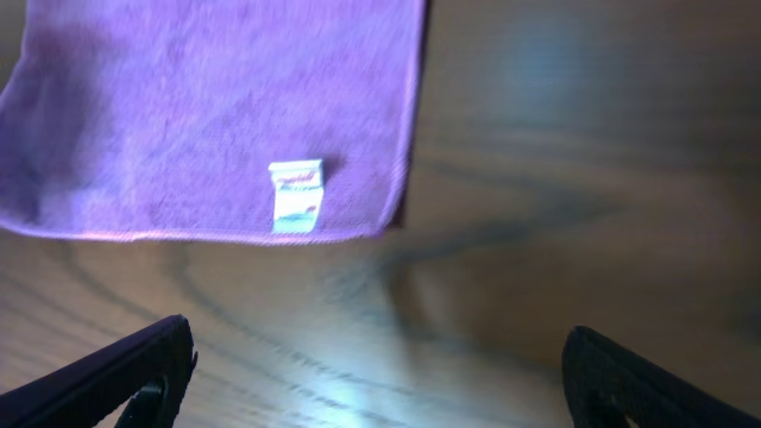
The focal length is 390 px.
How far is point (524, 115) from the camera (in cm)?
15.0
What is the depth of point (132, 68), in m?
0.229
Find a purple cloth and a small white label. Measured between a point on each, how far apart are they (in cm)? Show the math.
Purple cloth: at (170, 93), depth ≈ 21.3 cm
Small white label: at (297, 176), depth ≈ 17.2 cm
Difference across the image ≈ 9.4 cm
Depth difference = 21.3 - 17.2 = 4.1 cm
Distance = √(difference across the image² + depth difference²) = √(9.4² + 4.1²) = 10.3 cm
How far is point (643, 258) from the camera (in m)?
0.127
